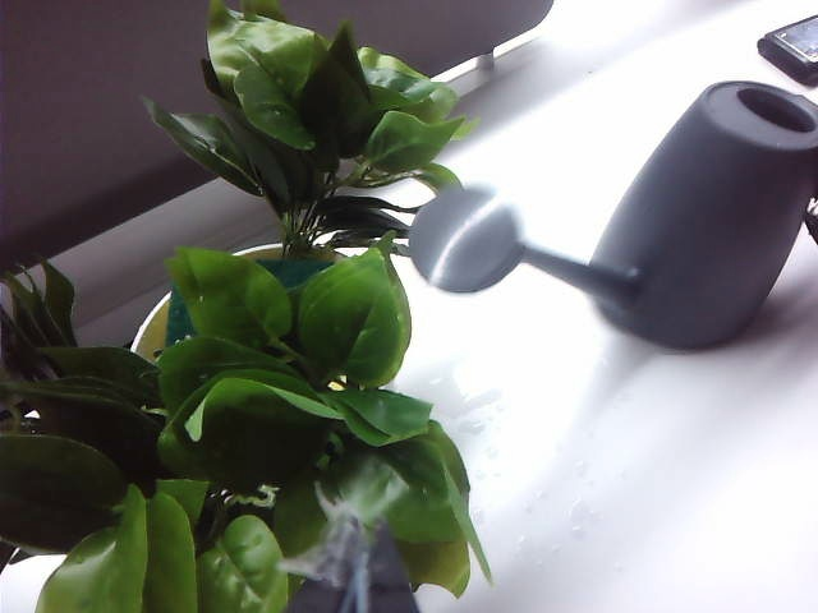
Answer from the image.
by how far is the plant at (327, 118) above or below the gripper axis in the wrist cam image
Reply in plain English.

According to the wrist camera, the plant at (327, 118) sits relative to the claw's center line at 1.6 centimetres up.

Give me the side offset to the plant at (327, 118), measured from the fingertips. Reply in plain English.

Lining my fingers up with the plant at (327, 118) takes a sideways move of 4.4 centimetres to the left.

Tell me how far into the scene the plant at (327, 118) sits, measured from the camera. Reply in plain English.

Judging by eye, the plant at (327, 118) is 31.7 centimetres from the camera.

